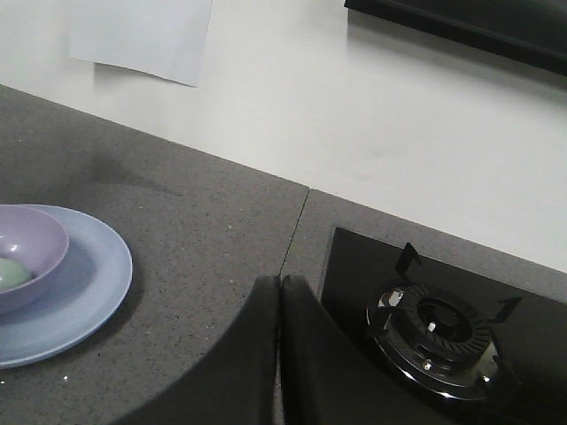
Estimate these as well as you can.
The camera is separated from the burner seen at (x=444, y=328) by 50.9 centimeters.
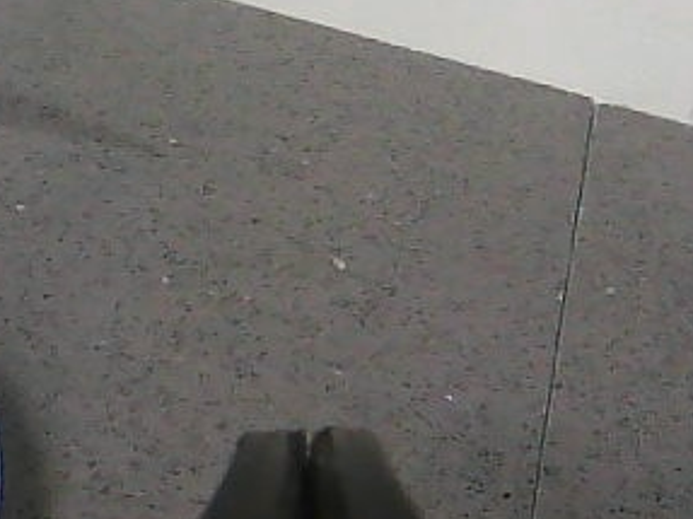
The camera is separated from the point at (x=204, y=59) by 56.8 centimeters.
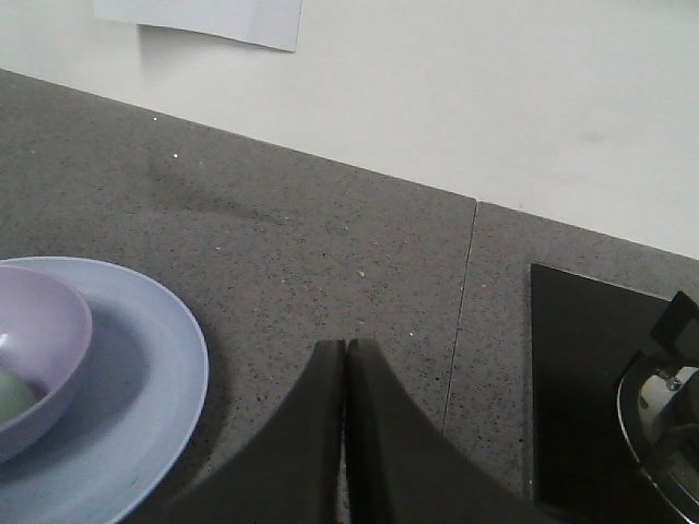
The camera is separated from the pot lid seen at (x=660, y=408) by 37.8 centimeters.
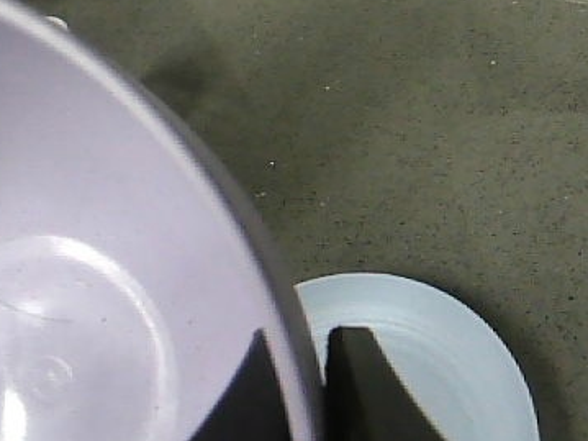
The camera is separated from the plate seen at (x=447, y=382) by 46.1 centimeters.
